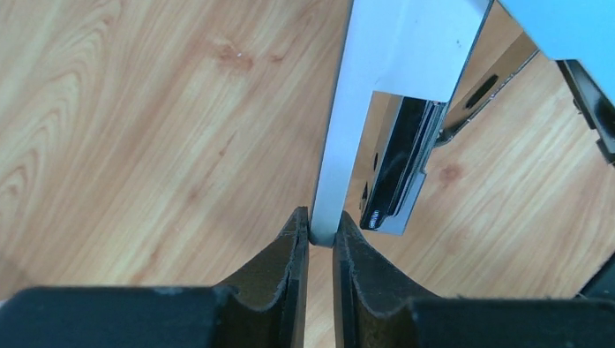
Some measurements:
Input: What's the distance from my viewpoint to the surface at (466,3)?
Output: The surface at (466,3) appears at a camera distance of 8.1 centimetres.
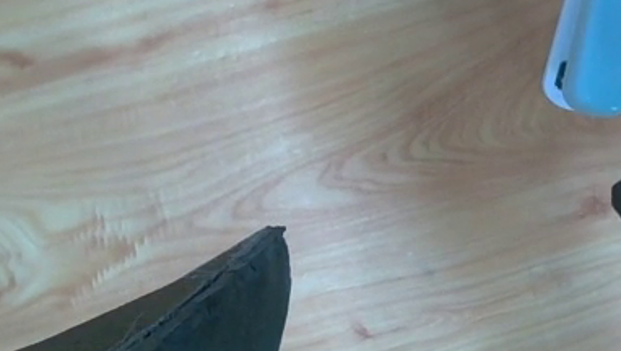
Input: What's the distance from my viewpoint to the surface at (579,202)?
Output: The surface at (579,202) appears at a camera distance of 32.9 centimetres.
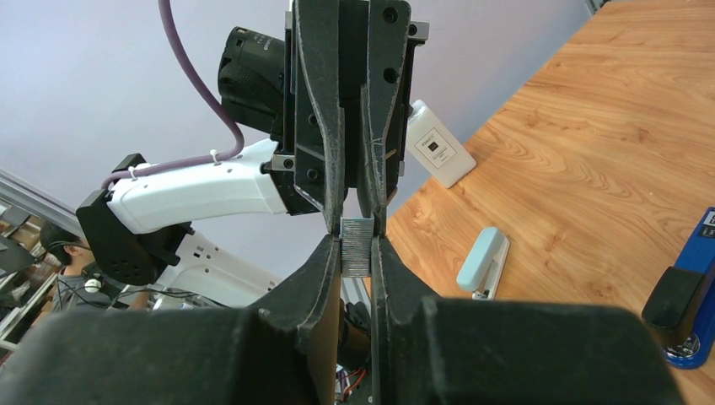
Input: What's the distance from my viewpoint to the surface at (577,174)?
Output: The surface at (577,174) appears at a camera distance of 50.7 centimetres.
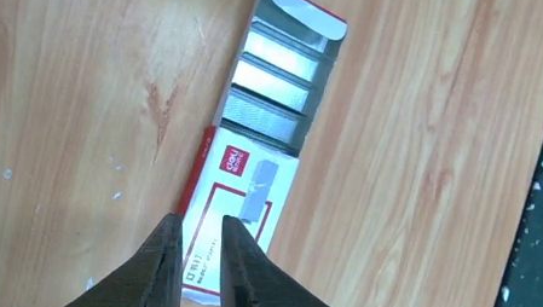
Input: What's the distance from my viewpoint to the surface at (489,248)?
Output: The surface at (489,248) appears at a camera distance of 28.3 centimetres.
